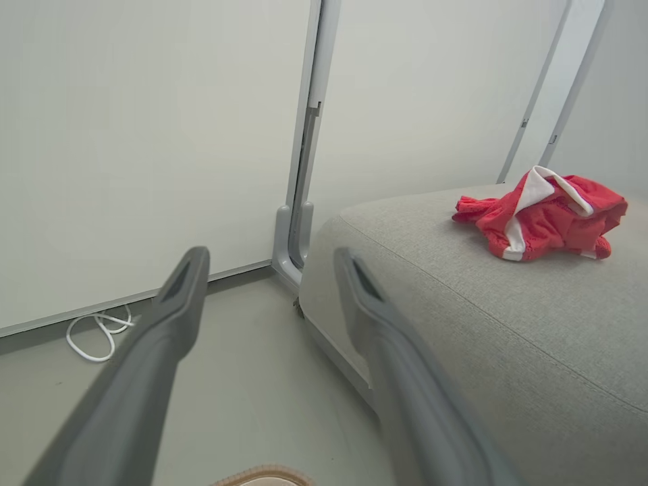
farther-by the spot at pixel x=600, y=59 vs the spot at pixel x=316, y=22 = 19.7 inches
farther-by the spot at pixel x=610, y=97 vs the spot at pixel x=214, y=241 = 16.8 inches
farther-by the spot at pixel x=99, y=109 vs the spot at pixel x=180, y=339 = 16.5 inches
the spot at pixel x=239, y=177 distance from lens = 28.8 inches
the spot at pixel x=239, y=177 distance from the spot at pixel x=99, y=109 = 12.1 inches
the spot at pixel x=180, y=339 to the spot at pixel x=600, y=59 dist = 64.0 inches
